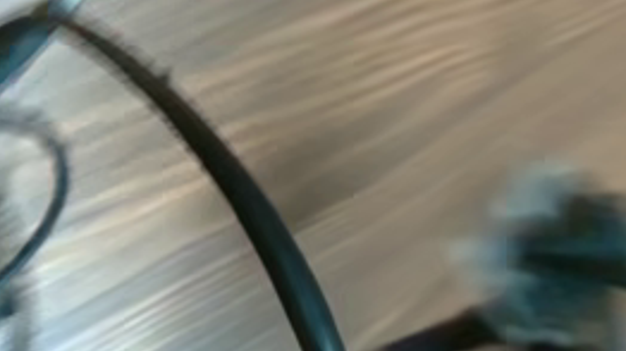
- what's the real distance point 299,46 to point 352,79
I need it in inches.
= 1.3
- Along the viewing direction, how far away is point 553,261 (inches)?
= 8.0
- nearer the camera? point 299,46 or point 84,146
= point 84,146
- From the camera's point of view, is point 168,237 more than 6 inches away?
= yep
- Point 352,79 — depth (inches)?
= 14.6
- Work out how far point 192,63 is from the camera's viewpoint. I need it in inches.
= 12.7
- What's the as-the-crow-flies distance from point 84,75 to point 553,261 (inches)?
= 7.4
